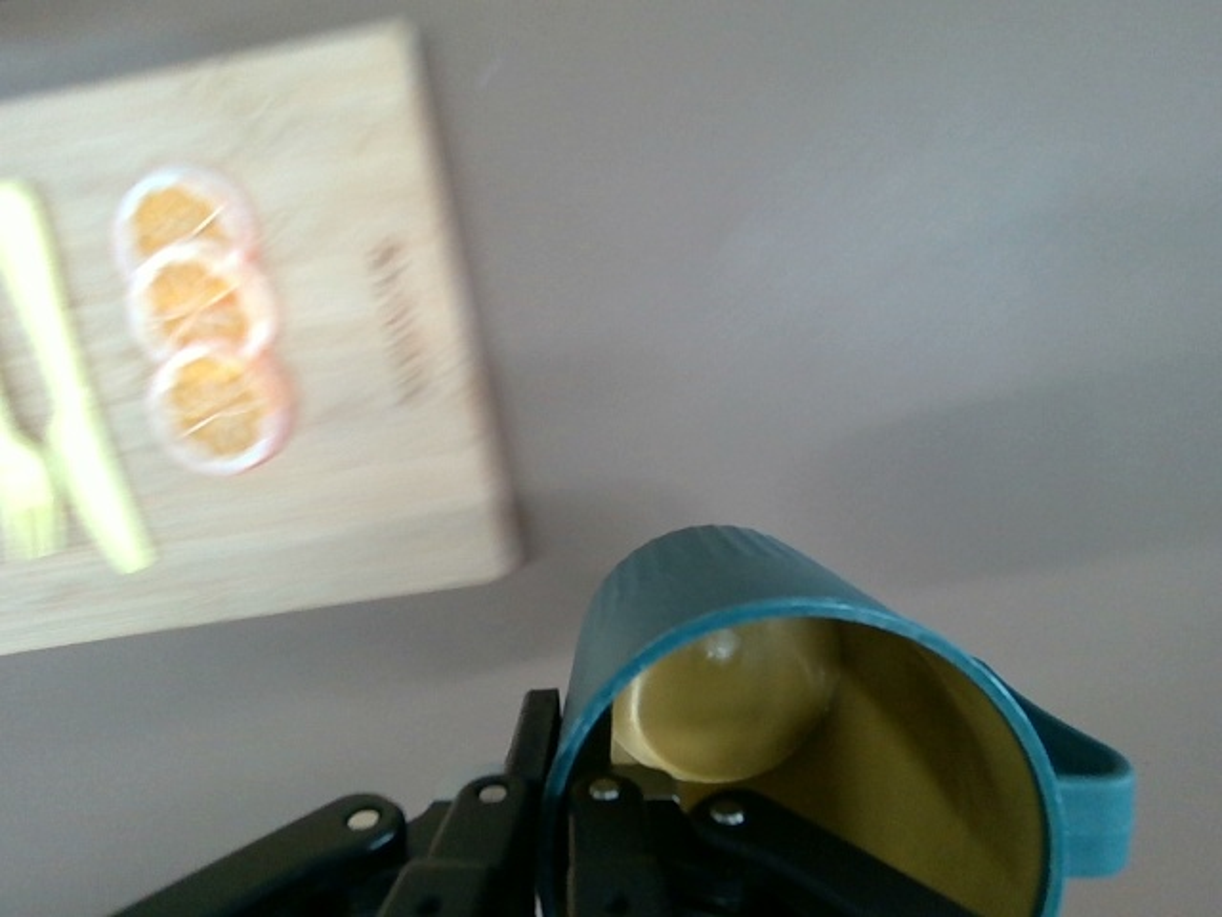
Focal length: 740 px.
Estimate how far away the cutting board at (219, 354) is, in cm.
32.2
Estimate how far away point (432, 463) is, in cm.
33.0
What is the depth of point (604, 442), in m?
0.342
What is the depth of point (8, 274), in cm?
31.9
